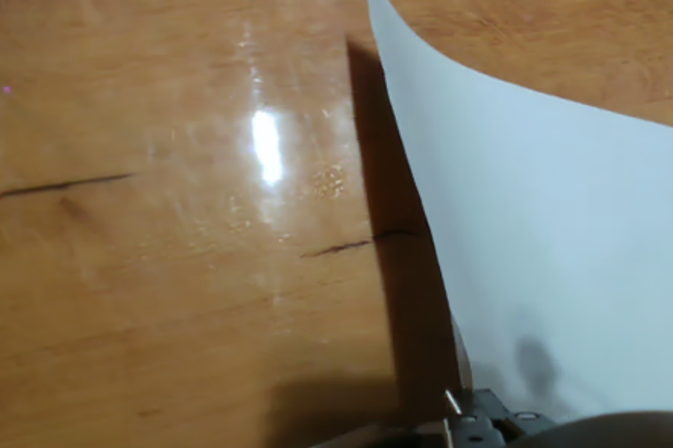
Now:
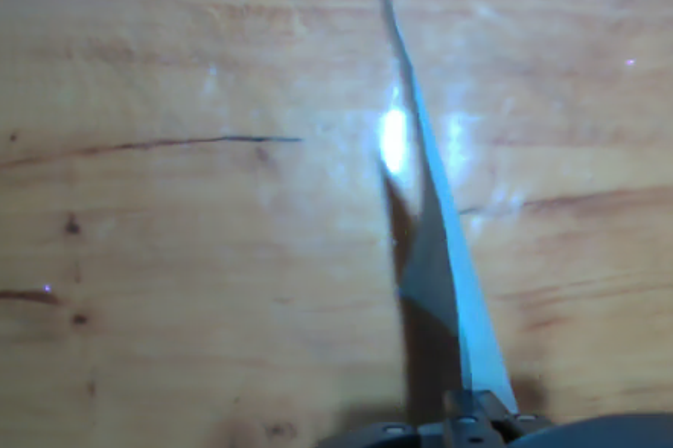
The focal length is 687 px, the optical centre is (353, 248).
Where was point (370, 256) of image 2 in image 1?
[261, 322]
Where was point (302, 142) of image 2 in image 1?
[127, 179]
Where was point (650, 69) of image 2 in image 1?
[584, 0]
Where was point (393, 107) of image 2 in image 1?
[259, 107]
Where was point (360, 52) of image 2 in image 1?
[188, 36]
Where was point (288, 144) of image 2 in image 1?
[107, 184]
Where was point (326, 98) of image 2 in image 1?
[152, 109]
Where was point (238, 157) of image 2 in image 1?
[35, 218]
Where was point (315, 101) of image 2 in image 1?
[137, 116]
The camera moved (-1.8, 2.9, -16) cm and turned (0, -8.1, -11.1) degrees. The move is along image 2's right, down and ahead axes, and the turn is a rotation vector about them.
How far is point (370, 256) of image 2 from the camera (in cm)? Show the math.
Same point in image 1: (261, 322)
Lens distortion: small
Corrected for the turn = (261, 322) rotated by (0, 8.1, 11.1) degrees = (346, 312)
Disparity in y = 312 - 256 = 56 px
Pixels from centre = 312 - 248 = 64 px
Depth = (focal length * move down - pixels from centre * move ahead) / disparity = (687 * 2.9 - 64 * (-16)) / 56 = (1992.3 - (-1024)) / 56 = 3016.3 / 56 = 53.9 cm
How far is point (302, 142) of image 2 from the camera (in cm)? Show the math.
Same point in image 1: (127, 179)
Lens distortion: small
Corrected for the turn = (127, 179) rotated by (0, 8.1, 11.1) degrees = (247, 150)
Disparity in x = 247 - 302 = -55 px
Pixels from centre = 247 - 353 = -106 px
Depth = (focal length * move right - pixels from centre * move ahead) / disparity = (687 * (-1.8) - (-106) * (-16)) / (-55) = (-1236.6 - 1696) / (-55) = -2932.6 / (-55) = 53.3 cm
